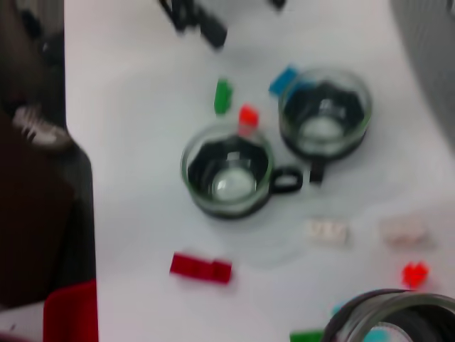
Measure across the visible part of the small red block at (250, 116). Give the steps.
True size: about 1.9 cm
Endpoints: (239, 116), (258, 116)
Size in pixels = 258 - 239 = 19 px
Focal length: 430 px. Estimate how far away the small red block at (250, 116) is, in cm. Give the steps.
Depth = focal length * true size / size in pixels = 430 * 1.9 / 19 = 43.0 cm
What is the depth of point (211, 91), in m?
0.451
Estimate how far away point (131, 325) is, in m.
0.356
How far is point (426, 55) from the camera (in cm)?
37.6
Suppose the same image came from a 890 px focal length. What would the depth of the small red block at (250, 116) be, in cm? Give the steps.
Depth = focal length * true size / size in pixels = 890 * 1.9 / 19 = 89.0 cm
